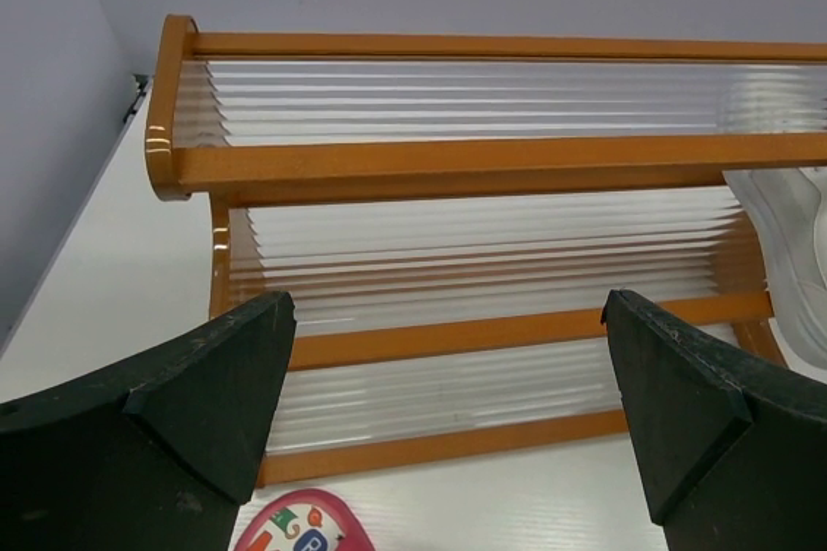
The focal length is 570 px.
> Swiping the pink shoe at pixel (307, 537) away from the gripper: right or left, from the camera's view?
left
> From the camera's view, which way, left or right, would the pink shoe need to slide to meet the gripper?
right
